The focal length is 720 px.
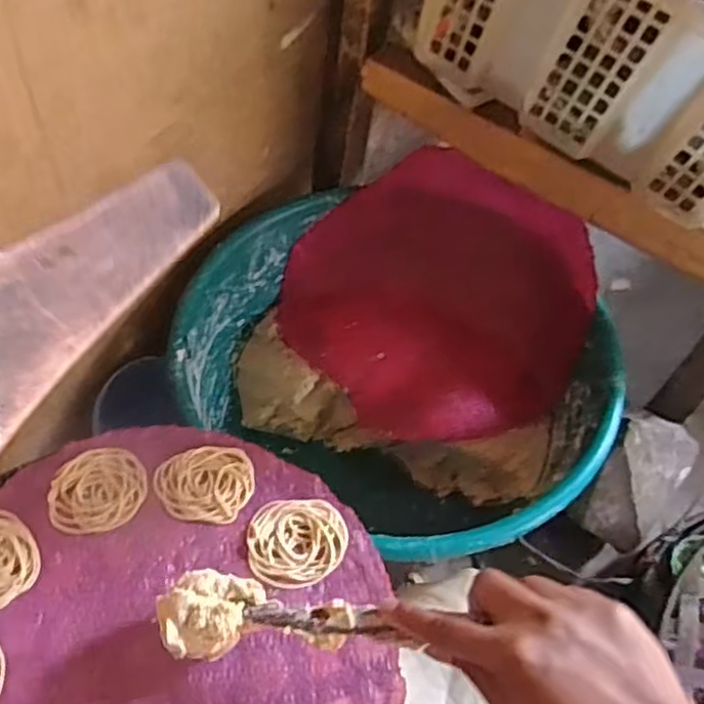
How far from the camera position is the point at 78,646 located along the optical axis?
0.452 m

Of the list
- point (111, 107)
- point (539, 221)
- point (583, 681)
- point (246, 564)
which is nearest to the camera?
point (583, 681)

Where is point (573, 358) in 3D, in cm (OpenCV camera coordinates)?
(21.9, 1.6, 80.1)

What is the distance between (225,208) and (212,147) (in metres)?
0.093

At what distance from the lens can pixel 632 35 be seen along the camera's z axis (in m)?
0.645

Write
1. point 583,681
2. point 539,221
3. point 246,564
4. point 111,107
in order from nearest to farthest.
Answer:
point 583,681 → point 246,564 → point 111,107 → point 539,221

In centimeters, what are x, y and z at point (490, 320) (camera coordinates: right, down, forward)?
(14.0, -2.5, 82.7)

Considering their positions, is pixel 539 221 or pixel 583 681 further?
pixel 539 221

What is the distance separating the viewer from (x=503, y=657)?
13.97 inches

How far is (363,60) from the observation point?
850 mm

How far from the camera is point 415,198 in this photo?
2.832 feet

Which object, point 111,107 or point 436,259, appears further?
point 436,259

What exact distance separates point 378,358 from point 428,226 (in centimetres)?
15.0

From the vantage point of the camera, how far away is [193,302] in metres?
0.772

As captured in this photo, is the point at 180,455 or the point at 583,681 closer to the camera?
the point at 583,681

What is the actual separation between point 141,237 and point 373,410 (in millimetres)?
598

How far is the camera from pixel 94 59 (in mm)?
583

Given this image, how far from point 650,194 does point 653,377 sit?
27.9 centimetres

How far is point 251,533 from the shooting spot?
0.515 metres

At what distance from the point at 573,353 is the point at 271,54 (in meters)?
0.427

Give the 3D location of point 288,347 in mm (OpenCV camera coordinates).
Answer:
(-79, 1, 848)

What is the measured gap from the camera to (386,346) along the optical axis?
0.838 m

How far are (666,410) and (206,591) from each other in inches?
24.17
